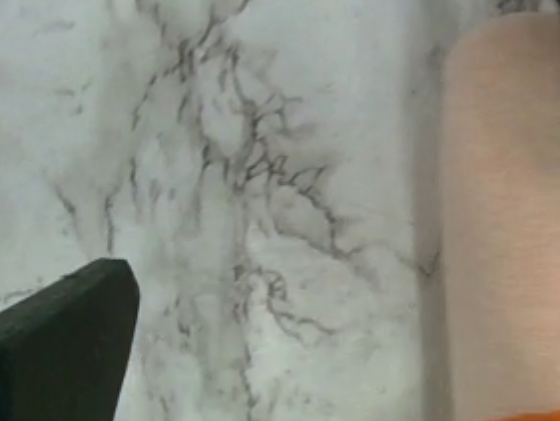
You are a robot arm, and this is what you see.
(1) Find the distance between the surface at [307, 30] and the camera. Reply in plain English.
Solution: The photo places the surface at [307, 30] at a depth of 0.291 meters.
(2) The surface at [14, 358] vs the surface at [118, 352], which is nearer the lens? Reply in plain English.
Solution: From the camera's viewpoint, the closer of the surface at [14, 358] and the surface at [118, 352] is the surface at [14, 358].
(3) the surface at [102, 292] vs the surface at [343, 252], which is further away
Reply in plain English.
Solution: Checking the surface at [102, 292] against the surface at [343, 252], the farther from the camera turns out to be the surface at [343, 252].
